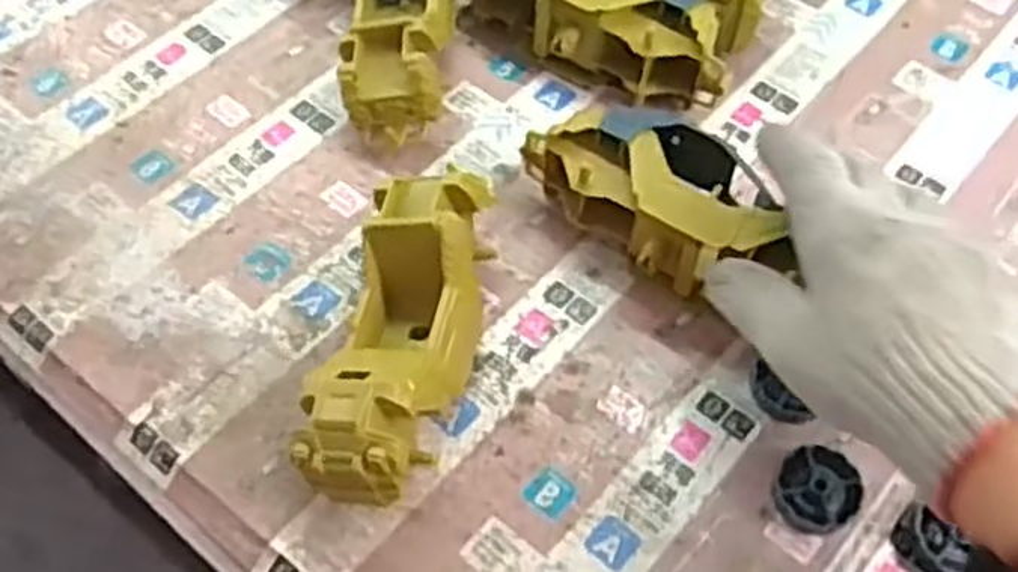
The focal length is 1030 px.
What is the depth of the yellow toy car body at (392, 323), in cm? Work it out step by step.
Opposite edges: (465, 170), (340, 501)
Physical size ≈ 16.3 cm
Apparent size = √((465 − 340)² + (501 − 170)²) = 354 px
Distance = focal length × physical size ÷ apparent size = 1030 × 16.3 ÷ 354 = 47.4 cm
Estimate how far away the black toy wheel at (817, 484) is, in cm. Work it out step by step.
Opposite edges: (771, 489), (864, 489)
Physical size ≈ 4.1 cm
Apparent size = 864 − 771 = 93 px
Distance = focal length × physical size ÷ apparent size = 1030 × 4.1 ÷ 93 = 45.4 cm
